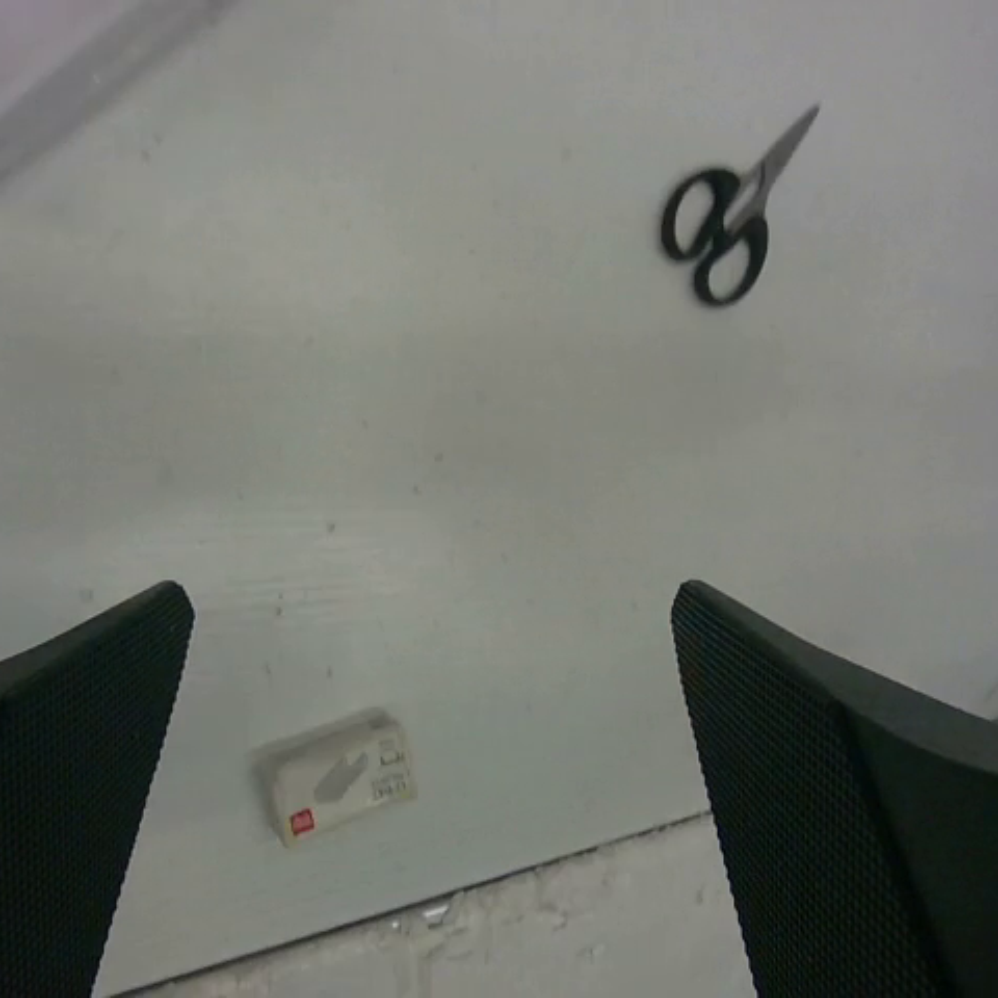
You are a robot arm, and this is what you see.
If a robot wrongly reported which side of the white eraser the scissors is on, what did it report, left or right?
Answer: left
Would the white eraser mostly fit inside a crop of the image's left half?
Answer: yes
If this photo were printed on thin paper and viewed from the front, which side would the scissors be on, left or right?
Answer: right
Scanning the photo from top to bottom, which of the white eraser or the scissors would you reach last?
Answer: the white eraser
